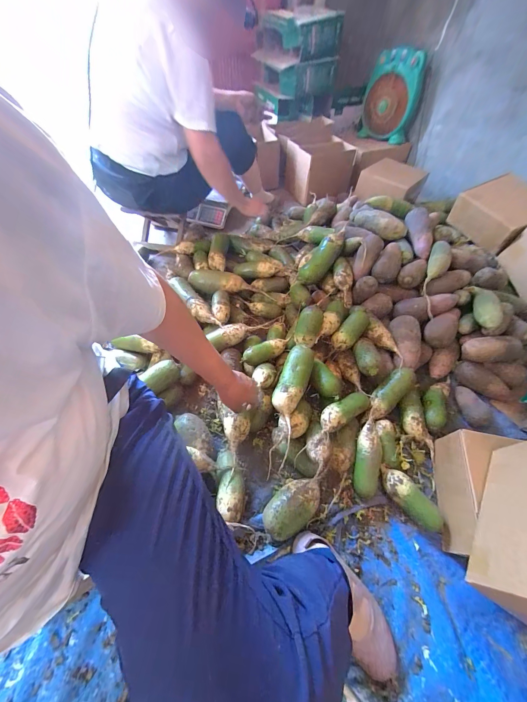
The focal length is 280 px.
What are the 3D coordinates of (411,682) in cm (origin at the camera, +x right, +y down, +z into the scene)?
(24.8, 55.8, 46.6)

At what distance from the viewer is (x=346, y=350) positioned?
31.35 inches

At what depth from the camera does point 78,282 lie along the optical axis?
0.570 ft

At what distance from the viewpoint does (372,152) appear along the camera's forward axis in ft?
4.49

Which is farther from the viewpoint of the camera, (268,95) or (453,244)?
(268,95)

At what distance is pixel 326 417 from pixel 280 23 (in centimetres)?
147.8

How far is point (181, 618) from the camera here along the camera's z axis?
9.03 inches

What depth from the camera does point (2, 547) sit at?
0.17 m

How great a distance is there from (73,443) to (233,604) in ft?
0.61

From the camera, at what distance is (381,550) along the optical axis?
57.9cm

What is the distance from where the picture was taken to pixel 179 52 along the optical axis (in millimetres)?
592

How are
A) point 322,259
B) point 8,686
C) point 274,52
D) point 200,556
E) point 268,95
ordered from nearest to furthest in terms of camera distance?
point 200,556 < point 8,686 < point 322,259 < point 274,52 < point 268,95

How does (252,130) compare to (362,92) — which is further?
(362,92)

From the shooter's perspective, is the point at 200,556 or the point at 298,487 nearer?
the point at 200,556

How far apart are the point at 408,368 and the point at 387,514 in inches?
13.98

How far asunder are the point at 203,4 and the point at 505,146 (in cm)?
112.0

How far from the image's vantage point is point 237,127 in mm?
978

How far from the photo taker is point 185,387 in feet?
2.54

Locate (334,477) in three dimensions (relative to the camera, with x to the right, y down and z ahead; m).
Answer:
(0.169, 0.301, 0.658)

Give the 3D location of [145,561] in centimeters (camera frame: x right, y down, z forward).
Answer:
(-11.0, 19.6, 25.7)

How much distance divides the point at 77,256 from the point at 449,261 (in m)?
0.98

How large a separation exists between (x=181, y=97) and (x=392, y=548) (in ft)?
3.73

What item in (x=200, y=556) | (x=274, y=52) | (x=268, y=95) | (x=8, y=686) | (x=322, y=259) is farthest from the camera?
(x=268, y=95)
